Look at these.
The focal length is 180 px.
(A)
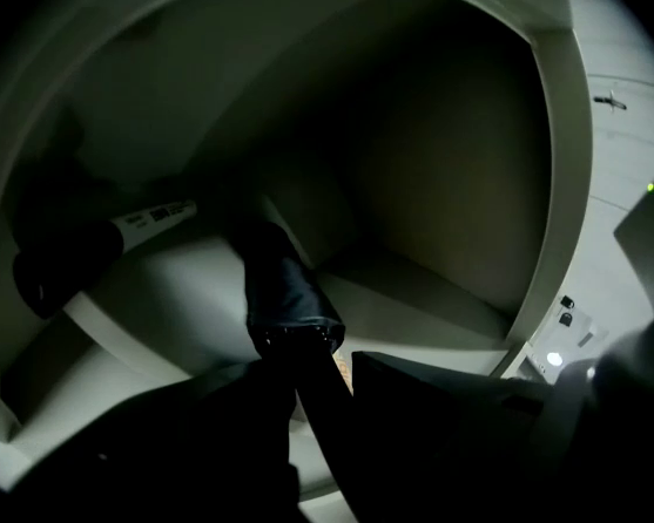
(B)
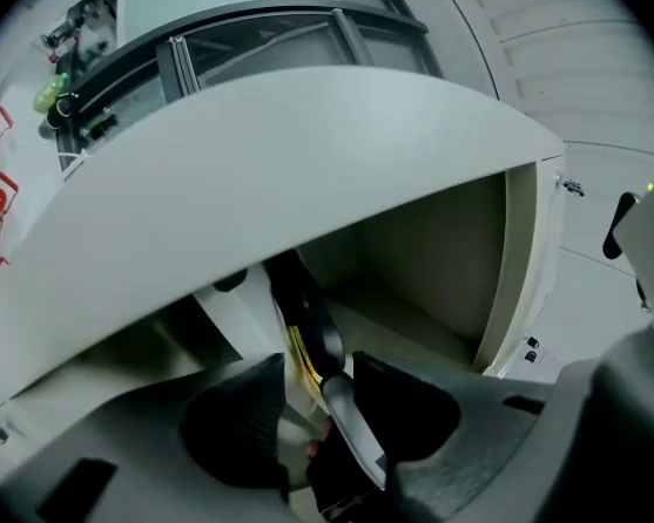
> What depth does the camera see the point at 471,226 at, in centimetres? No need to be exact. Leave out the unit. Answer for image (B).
18
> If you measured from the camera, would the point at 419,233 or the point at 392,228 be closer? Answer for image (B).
point at 419,233
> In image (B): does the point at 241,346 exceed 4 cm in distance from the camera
yes
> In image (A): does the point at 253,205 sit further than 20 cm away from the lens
yes
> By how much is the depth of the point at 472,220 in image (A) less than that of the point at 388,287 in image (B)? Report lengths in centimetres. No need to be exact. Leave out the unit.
27
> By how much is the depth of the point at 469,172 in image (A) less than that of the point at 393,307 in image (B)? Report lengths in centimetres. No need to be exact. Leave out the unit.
23
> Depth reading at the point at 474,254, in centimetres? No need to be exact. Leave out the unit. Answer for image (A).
18
